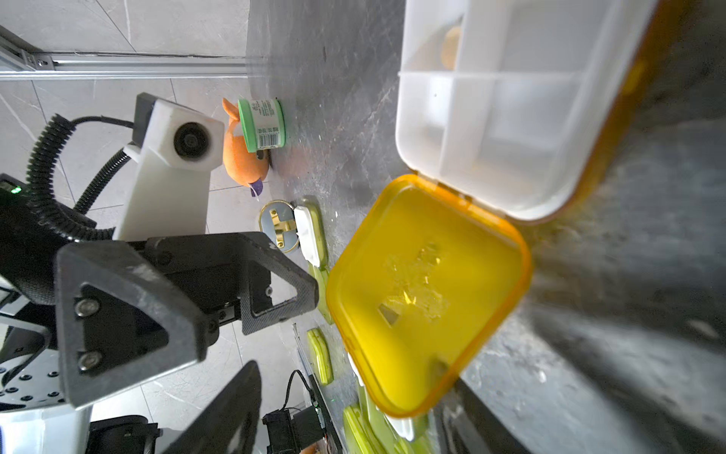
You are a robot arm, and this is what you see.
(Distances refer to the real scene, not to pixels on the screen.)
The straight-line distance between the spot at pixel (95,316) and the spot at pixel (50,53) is seven hundred forty-two millimetres.
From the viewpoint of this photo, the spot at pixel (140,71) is five hundred eighty-two millimetres away.
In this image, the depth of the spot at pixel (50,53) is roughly five hundred fourteen millimetres.
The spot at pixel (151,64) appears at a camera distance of five hundred eighty-three millimetres.
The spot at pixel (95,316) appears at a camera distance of one hundred five millimetres.
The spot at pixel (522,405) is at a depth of one hundred three millimetres.
